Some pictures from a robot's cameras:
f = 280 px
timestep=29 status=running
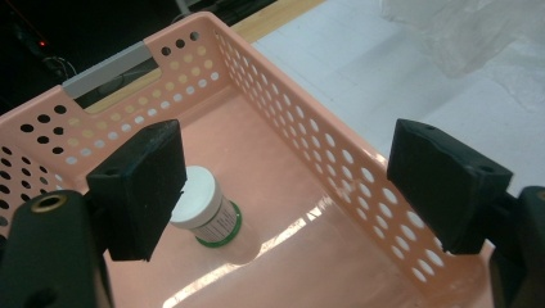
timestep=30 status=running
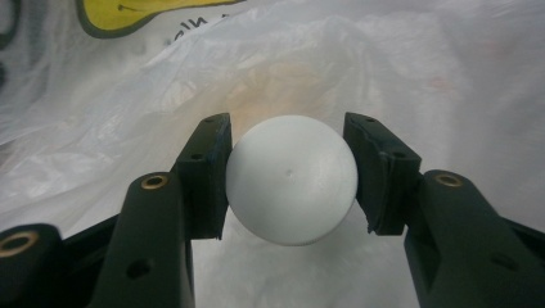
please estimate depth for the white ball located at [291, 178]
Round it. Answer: Roughly 9 cm.
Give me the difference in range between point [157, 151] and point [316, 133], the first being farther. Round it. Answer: Roughly 13 cm.
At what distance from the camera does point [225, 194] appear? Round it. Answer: Roughly 10 cm.
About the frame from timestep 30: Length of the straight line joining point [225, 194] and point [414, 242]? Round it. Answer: Roughly 6 cm.
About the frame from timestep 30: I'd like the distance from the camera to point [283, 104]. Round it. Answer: Roughly 21 cm.
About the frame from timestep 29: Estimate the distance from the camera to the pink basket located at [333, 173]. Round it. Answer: Roughly 19 cm.
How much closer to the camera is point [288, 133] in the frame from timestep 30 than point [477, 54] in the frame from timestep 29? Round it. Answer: 16 cm.
